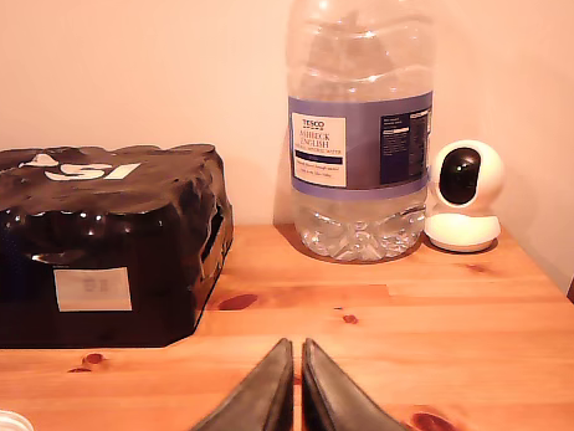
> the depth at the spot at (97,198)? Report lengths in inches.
Around 18.5 inches.
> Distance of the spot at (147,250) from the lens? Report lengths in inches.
It's roughly 17.4 inches from the lens.
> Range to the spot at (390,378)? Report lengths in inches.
Approximately 16.1 inches.
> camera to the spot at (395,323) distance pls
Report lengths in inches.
Approximately 19.1 inches.
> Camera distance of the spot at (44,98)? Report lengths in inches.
About 27.3 inches from the camera.
